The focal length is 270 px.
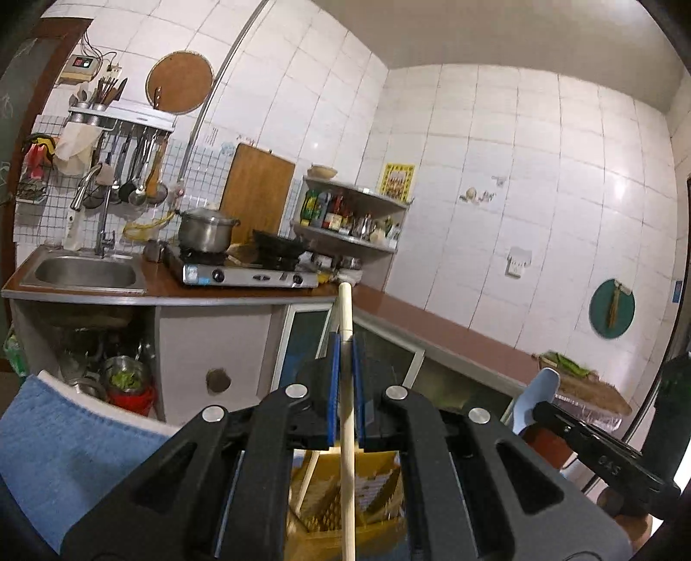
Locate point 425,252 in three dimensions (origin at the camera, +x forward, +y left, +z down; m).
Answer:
(1.721, -0.534, -0.150)

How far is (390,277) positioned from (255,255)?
0.960m

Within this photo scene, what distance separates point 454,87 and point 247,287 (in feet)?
6.635

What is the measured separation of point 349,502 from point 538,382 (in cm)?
16.7

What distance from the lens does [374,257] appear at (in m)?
1.947

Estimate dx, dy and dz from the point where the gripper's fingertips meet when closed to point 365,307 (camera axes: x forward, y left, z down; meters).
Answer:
(1.234, -0.102, 0.131)

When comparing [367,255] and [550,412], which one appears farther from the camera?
[367,255]

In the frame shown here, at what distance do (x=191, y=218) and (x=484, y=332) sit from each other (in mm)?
1657

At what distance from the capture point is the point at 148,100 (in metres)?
0.794

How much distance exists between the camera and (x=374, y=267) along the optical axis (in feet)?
6.387

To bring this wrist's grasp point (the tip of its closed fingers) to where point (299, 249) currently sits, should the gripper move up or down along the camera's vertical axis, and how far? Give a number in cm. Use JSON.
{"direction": "up", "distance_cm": 16.4}

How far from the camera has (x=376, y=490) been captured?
0.247 metres

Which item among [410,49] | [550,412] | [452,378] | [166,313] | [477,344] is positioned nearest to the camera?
[550,412]

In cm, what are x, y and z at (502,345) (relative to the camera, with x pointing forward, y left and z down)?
(129.4, -89.5, 40.3)

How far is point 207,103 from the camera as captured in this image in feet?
3.365

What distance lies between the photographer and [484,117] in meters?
1.440

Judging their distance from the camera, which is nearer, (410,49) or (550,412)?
(550,412)

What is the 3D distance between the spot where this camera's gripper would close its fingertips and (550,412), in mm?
174

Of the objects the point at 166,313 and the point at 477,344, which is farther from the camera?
the point at 477,344

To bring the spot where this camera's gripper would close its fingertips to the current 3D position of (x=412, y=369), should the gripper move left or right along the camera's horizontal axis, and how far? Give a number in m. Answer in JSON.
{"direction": "right", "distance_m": 0.299}

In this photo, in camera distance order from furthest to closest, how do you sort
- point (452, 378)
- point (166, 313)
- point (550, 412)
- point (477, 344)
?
point (477, 344), point (452, 378), point (166, 313), point (550, 412)

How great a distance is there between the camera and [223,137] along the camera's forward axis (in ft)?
3.936

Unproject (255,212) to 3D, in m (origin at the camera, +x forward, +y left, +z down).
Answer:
(1.495, 0.534, -0.375)

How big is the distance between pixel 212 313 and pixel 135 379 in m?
0.479

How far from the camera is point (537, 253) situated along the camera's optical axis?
1261 millimetres

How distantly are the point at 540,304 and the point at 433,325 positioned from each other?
0.670 meters

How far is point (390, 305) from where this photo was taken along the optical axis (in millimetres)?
1550
